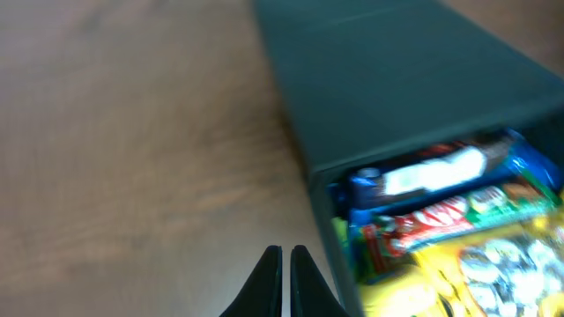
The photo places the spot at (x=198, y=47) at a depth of 31 centimeters.
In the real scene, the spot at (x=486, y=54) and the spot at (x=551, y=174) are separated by 11 centimeters, point to point.
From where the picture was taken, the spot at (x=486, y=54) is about 24 centimeters away.
